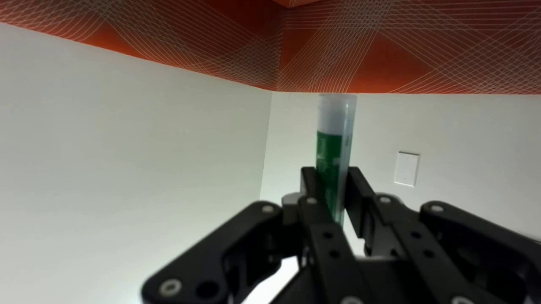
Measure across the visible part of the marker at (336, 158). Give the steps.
Real size: about 1.7 cm
Opposite edges: (315, 157), (349, 160)
Apparent size = sqrt((349 - 315)^2 + (160 - 157)^2) = 34 px
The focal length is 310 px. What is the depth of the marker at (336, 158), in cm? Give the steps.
Distance from the camera = focal length * real size / apparent size = 310 * 1.7 / 34 = 15.5 cm
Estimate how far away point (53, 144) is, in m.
0.936
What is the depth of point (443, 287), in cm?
7.3
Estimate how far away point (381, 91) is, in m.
1.088
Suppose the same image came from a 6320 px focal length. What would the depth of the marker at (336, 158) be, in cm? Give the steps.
Distance from the camera = focal length * real size / apparent size = 6320 * 1.7 / 34 = 316.0 cm
